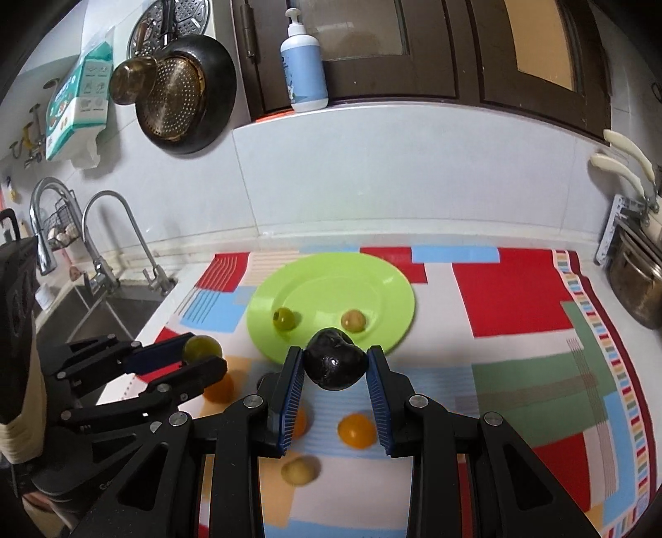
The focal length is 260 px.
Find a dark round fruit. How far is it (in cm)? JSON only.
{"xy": [334, 363], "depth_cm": 10.2}
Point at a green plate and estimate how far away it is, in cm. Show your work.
Location: (320, 286)
Edges: (246, 314), (414, 296)
Span in pixels = √((414 - 246)² + (314 - 296)²) = 169 px
Real span ≈ 21.6 cm
Distance = focal length · real span / span in pixels = 260 · 21.6 / 169 = 33.2 cm
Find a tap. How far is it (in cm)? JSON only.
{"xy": [159, 281], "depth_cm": 43.1}
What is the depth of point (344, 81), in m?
0.314
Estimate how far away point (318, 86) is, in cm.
28.7
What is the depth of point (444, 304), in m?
0.314
